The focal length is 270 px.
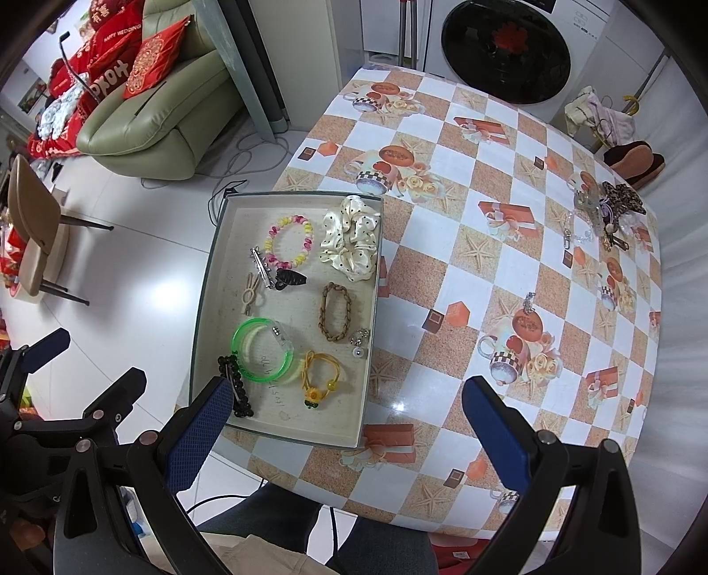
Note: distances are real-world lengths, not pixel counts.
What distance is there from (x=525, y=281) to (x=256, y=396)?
383 millimetres

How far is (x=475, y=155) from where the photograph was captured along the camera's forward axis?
0.35 m

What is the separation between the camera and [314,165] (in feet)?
1.20

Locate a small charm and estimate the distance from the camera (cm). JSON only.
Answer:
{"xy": [358, 342], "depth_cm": 31.2}

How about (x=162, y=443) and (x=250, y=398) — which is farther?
(x=250, y=398)

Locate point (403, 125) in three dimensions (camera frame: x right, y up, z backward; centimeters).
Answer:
(9.3, 28.8, -37.1)

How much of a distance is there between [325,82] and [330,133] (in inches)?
25.75

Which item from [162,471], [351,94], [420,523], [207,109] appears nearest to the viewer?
[162,471]

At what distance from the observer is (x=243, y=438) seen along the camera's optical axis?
0.30 meters

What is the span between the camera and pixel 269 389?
12.16 inches

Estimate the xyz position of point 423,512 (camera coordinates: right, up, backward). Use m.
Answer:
(0.099, -0.271, -0.264)

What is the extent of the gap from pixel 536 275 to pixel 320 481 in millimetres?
394

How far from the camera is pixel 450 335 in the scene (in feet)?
1.02

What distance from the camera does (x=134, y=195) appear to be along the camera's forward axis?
3.588ft

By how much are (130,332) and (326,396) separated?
3.831 ft

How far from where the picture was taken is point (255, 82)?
2.351 ft

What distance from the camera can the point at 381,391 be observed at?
30.6cm

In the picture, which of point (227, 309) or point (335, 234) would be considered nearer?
point (335, 234)
